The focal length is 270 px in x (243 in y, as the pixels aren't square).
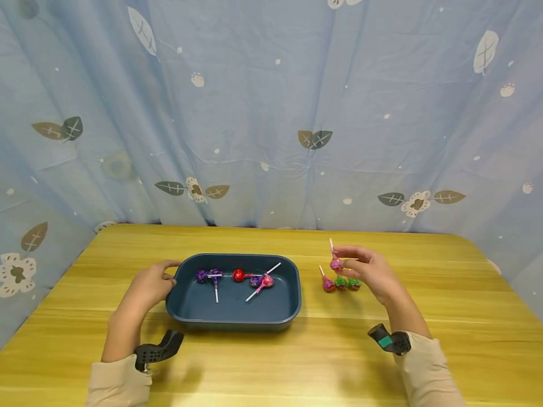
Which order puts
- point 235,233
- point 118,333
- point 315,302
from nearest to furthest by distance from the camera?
point 118,333, point 315,302, point 235,233

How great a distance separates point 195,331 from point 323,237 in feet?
1.306

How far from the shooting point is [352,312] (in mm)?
544

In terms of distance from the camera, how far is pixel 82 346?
0.458 metres

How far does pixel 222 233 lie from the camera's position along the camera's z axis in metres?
0.716

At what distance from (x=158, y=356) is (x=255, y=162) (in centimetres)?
42.7

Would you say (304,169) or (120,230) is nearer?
(304,169)

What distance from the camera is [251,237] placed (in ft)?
2.343

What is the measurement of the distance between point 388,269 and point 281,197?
1.041ft

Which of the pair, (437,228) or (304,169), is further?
(437,228)

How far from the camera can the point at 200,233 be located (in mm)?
713

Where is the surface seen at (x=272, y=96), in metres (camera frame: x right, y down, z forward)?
(0.001, -0.221, 0.495)

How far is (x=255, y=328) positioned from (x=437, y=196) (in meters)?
0.581

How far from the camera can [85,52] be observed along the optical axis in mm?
470

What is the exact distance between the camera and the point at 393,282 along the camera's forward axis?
0.415 meters

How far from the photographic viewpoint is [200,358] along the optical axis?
44.7 cm

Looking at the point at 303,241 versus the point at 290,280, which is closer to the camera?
the point at 290,280

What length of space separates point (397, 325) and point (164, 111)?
59.7 cm

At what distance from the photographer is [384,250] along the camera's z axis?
677mm

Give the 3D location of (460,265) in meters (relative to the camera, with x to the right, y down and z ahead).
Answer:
(0.450, 0.163, 0.639)

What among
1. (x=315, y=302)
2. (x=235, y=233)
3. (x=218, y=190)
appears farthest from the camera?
(x=235, y=233)

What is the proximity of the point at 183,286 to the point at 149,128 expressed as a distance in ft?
1.218

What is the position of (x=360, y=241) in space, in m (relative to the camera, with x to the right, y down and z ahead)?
(0.236, 0.113, 0.711)
